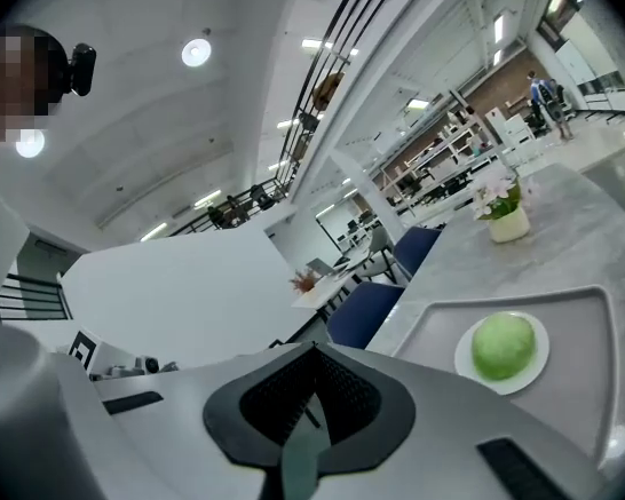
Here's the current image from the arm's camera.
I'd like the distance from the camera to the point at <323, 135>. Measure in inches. ~115.1 inches
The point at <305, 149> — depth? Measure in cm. ~398.6 centimetres
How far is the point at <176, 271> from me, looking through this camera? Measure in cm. ~235.0 centimetres
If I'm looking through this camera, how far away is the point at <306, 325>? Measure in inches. ~116.5 inches
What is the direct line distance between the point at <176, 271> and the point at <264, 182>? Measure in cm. ~405.2 centimetres
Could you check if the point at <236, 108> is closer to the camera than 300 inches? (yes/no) Yes
